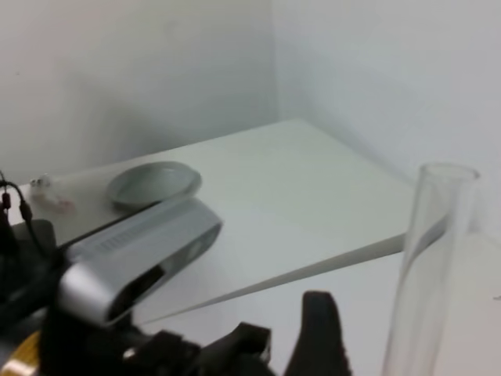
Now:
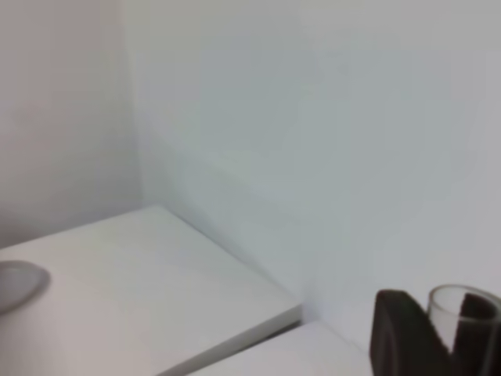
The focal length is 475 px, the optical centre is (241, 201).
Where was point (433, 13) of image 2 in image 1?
out of view
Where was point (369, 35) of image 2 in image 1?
out of view
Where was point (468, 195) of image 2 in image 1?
out of view
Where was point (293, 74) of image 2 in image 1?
out of view
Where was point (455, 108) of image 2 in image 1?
out of view
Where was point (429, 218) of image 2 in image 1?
out of view
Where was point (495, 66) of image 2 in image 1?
out of view
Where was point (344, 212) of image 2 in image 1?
out of view
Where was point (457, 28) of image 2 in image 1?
out of view
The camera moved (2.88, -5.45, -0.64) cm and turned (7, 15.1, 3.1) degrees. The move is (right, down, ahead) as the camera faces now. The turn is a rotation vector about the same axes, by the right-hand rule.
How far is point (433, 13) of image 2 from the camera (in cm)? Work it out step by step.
Match in image 1: out of view, so can't triangulate
Depth ≈ 41.4 cm
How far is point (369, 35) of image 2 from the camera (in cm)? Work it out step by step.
Match in image 1: out of view, so can't triangulate
Depth ≈ 47.5 cm
